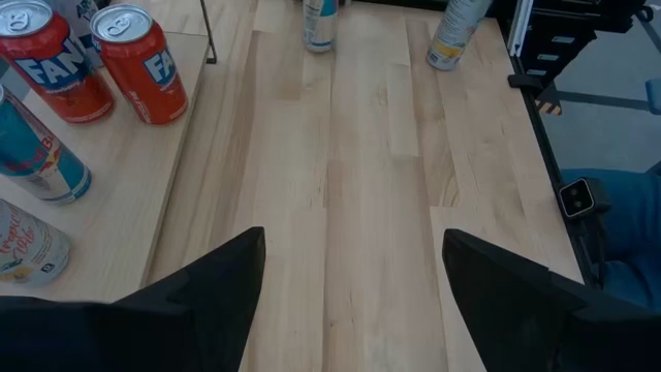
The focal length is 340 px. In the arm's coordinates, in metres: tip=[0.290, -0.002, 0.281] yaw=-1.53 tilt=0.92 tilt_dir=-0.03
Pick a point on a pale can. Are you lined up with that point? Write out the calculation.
Pale can: at (35, 246)
Going straight down, the gripper lands at: (318, 354)
Error right in the image ≈ -0.247 m
Error up in the image ≈ 0.068 m
Image right, in the arm's axes = (cos(yaw), sin(yaw)) = (cos(-1.53), sin(-1.53)) = (0.041, -0.999)
Image up, in the arm's axes = (-sin(yaw), cos(yaw)) = (0.999, 0.041)
Move = error right × image right + error up × image up = -0.247 × (0.041, -0.999) + 0.068 × (0.999, 0.041) = (0.058, 0.250) m
Target = tip + move = (0.290, -0.002) + (0.058, 0.250) = (0.348, 0.248) m
Distance to move = √(0.058² + 0.250²) = 0.257 m
Lined up (within 0.02 m)? 0.257 ≥ 0.02, so no
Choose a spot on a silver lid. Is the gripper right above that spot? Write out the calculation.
Silver lid: at (120, 24)
Going straight down, the gripper lands at: (318, 354)
Error right in the image ≈ -0.210 m
Error up in the image ≈ 0.269 m
Image right, in the arm's axes = (cos(yaw), sin(yaw)) = (cos(-1.53), sin(-1.53)) = (0.041, -0.999)
Image up, in the arm's axes = (-sin(yaw), cos(yaw)) = (0.999, 0.041)
Move = error right × image right + error up × image up = -0.210 × (0.041, -0.999) + 0.269 × (0.999, 0.041) = (0.260, 0.221) m
Target = tip + move = (0.290, -0.002) + (0.260, 0.221) = (0.550, 0.219) m
Distance to move = √(0.260² + 0.221²) = 0.341 m
Lined up (within 0.02 m)? 0.341 ≥ 0.02, so no
